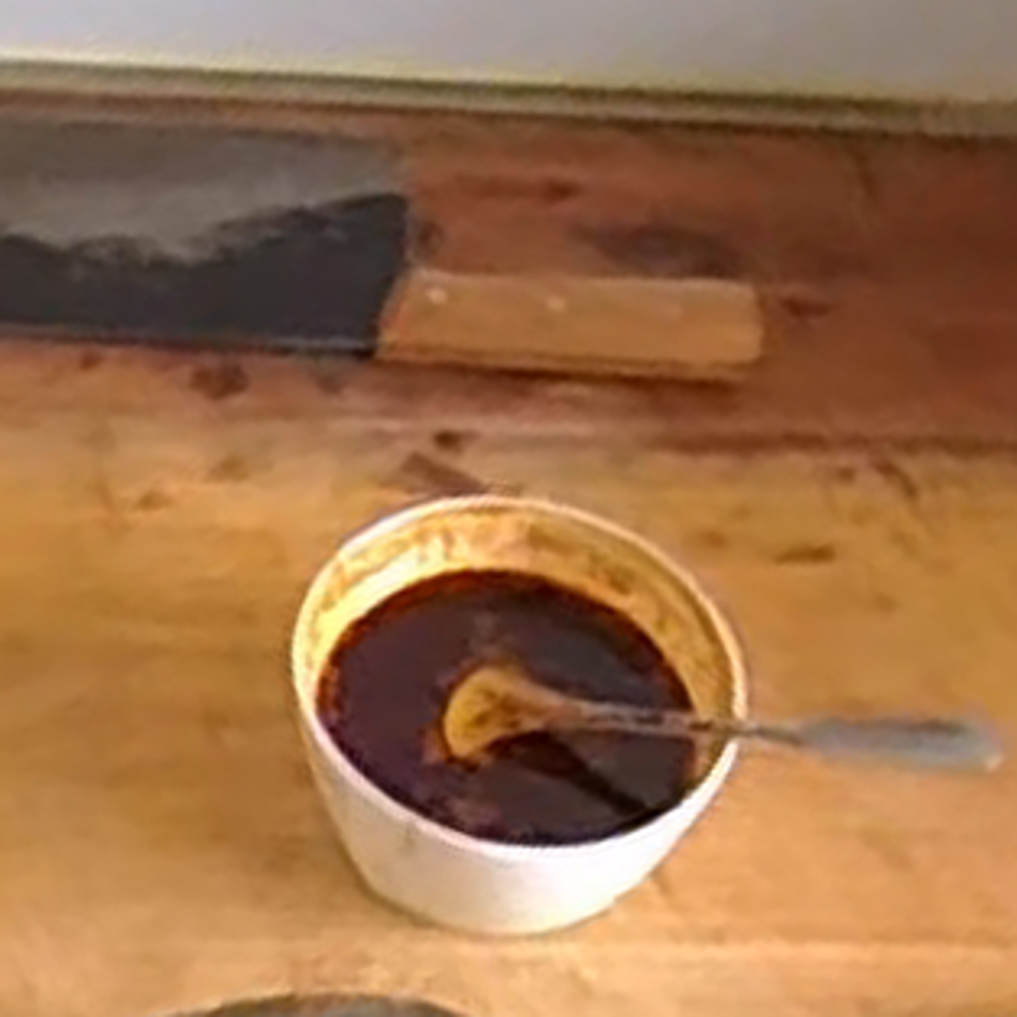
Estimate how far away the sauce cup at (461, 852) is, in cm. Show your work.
Endpoints: (291, 692), (750, 692)
Real span ≈ 12.1 cm
Span in pixels = 750 - 291 = 459 px
Focal length ≈ 2540 px
Depth = focal length · real span / span in pixels = 2540 · 12.1 / 459 = 67.0 cm
